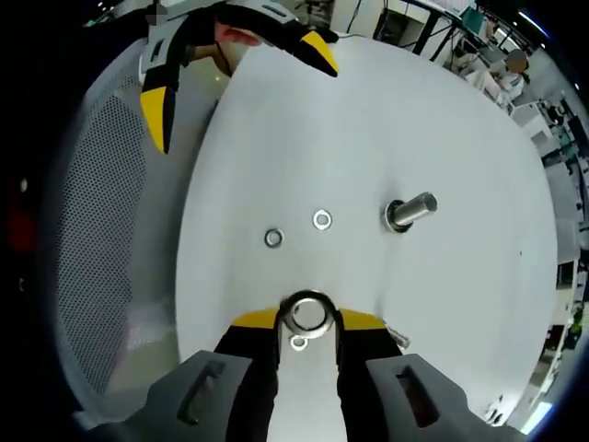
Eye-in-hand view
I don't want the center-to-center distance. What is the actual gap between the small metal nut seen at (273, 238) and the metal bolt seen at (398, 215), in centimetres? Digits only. 9.9
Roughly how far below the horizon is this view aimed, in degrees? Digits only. 78
